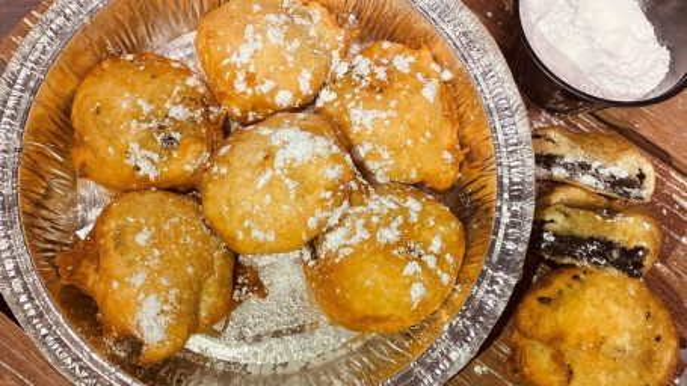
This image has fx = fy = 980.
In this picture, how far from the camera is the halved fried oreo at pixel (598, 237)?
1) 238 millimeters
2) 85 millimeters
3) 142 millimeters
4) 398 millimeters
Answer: 4)
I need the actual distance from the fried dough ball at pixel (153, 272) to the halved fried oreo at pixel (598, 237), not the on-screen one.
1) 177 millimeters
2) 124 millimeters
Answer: 1)
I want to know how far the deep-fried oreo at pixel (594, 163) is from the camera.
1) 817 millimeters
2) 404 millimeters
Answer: 2)
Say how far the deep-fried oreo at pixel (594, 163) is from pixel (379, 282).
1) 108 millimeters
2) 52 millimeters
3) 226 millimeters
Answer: 1)
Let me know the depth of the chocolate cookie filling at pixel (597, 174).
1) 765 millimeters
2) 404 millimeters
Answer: 2)
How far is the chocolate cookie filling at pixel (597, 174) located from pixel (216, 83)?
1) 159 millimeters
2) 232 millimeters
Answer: 1)
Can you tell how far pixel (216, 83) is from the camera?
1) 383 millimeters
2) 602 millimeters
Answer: 1)
